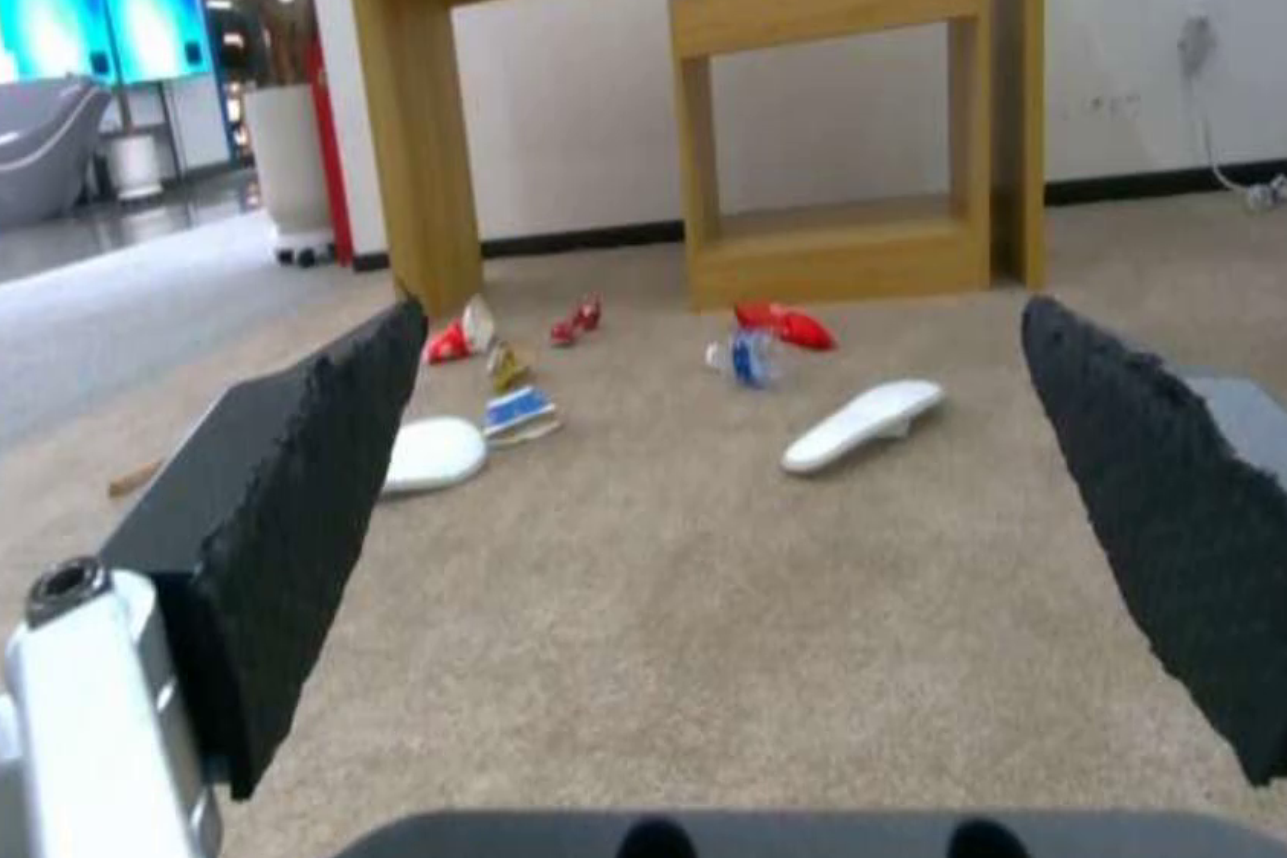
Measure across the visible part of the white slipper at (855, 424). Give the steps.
Real size ≈ 22.2 cm
Edge pixels: (785, 453), (942, 389)
Size in the image = √((942 - 785)² + (453 - 389)²) = 170 px
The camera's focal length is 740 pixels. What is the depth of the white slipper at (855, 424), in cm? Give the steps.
Distance from the camera = focal length × real size / size in the image = 740 × 22.2 / 170 = 96.6 cm
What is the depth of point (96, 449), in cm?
130.2
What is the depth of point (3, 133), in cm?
541.0
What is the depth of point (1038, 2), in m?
1.231
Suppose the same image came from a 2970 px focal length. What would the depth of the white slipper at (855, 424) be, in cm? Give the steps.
Distance from the camera = focal length × real size / size in the image = 2970 × 22.2 / 170 = 387.8 cm
